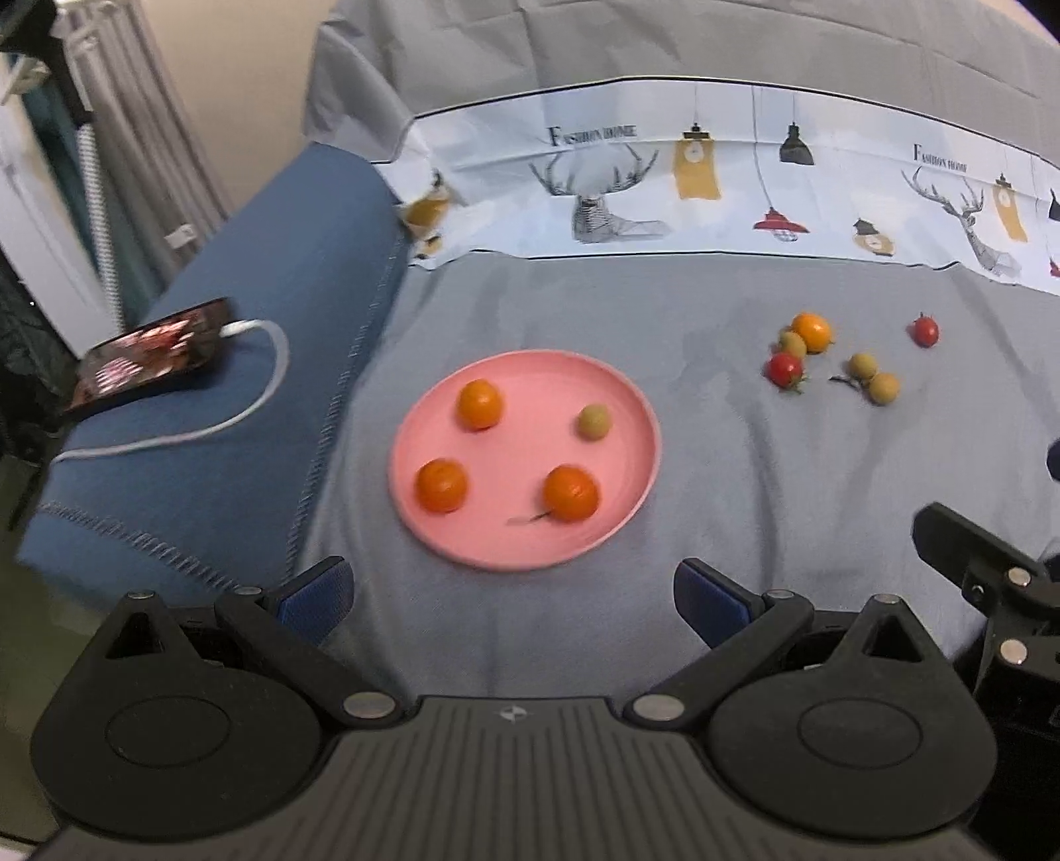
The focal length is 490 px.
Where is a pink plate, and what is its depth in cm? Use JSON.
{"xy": [636, 464], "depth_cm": 35.5}
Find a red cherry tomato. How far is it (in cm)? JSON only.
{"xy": [786, 368], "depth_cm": 38.0}
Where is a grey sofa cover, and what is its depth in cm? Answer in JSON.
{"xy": [543, 318], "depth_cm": 49.0}
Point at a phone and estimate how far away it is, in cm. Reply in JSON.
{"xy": [153, 355], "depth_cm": 27.4}
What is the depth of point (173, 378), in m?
0.263
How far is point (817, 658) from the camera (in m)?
0.078
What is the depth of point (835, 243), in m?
0.505
